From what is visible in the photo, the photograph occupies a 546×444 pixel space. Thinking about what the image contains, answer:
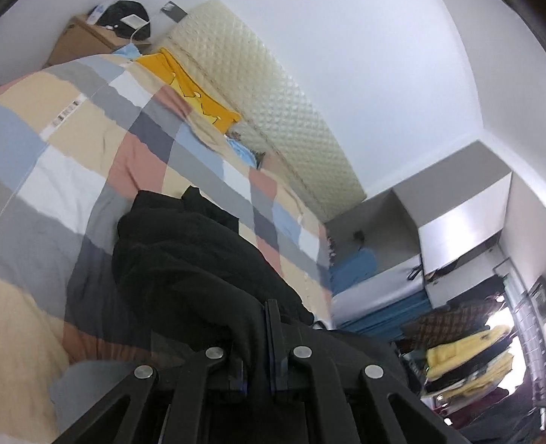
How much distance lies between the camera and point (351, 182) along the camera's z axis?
1.645m

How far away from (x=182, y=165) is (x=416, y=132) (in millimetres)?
1702

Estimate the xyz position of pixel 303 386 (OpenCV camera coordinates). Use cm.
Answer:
(1.1, 5.6, 6.4)

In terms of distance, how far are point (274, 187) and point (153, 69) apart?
876 mm

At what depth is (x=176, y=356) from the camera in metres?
0.344

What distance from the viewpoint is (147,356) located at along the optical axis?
0.981 ft

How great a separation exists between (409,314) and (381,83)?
85.81 inches

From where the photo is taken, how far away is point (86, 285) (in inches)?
10.54

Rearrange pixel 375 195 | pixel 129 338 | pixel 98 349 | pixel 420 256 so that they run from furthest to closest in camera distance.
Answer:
pixel 375 195 → pixel 420 256 → pixel 129 338 → pixel 98 349

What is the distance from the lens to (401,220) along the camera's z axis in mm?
1802

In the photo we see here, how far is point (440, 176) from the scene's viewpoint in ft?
4.678

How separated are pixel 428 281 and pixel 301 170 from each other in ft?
5.390

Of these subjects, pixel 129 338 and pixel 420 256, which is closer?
pixel 129 338

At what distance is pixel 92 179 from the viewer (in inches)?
14.35

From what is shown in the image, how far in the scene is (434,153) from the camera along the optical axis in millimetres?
1579

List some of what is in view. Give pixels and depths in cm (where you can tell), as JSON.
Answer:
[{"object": "black garment", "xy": [194, 262]}, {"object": "quilted cream headboard", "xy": [280, 111], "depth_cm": 127.7}]

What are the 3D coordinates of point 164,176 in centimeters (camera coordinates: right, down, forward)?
(-30.6, -13.4, 60.2)

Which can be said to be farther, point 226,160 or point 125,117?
point 226,160
